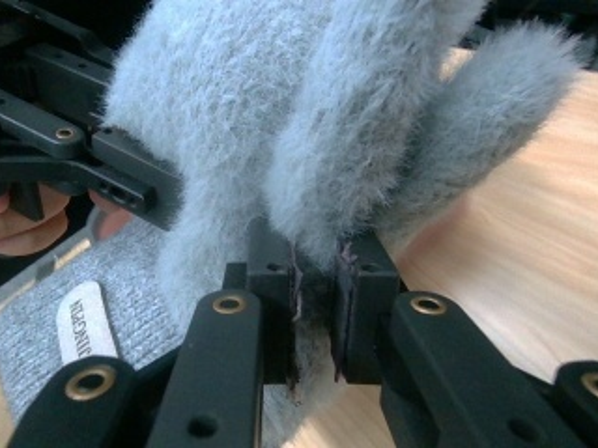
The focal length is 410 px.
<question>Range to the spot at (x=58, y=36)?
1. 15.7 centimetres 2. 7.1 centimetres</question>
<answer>1. 15.7 centimetres</answer>
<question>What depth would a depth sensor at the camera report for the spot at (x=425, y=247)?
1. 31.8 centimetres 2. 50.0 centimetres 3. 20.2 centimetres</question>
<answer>1. 31.8 centimetres</answer>
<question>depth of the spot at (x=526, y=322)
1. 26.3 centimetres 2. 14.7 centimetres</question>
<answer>1. 26.3 centimetres</answer>
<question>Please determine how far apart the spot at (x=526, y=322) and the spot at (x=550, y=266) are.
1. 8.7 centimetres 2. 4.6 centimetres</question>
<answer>2. 4.6 centimetres</answer>
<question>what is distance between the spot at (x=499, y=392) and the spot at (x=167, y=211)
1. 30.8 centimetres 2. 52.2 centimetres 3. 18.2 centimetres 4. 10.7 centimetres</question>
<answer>4. 10.7 centimetres</answer>
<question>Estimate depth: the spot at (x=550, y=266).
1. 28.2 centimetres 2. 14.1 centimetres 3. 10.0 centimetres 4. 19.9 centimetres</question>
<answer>1. 28.2 centimetres</answer>
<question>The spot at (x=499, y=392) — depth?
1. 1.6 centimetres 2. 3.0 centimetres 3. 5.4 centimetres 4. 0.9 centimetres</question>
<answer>3. 5.4 centimetres</answer>
